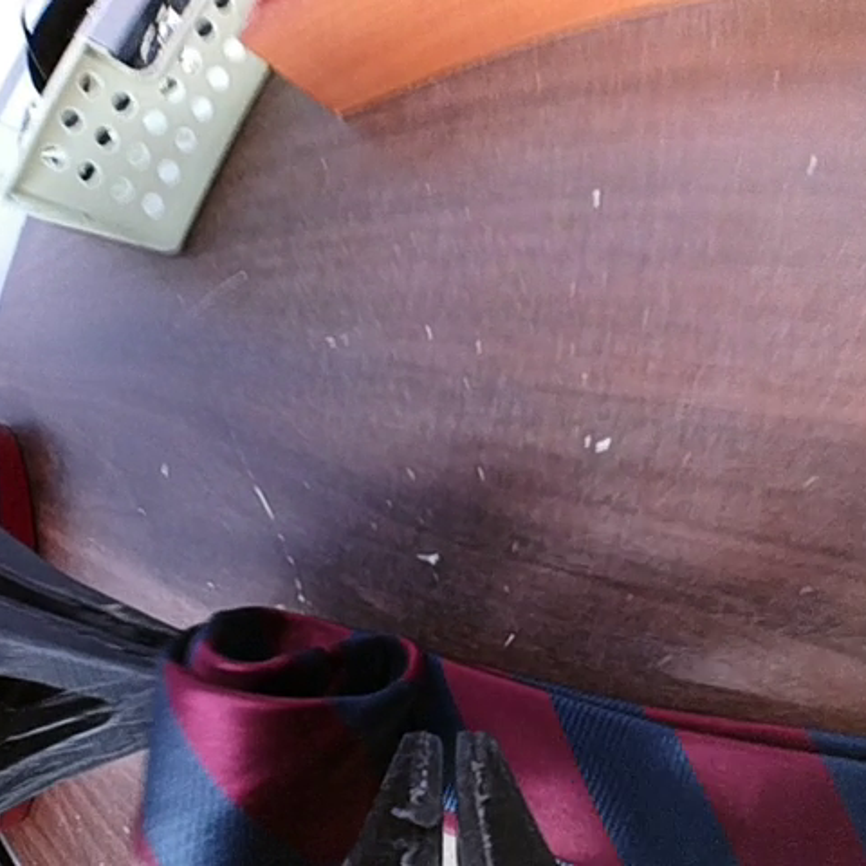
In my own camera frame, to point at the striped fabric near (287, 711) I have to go up.
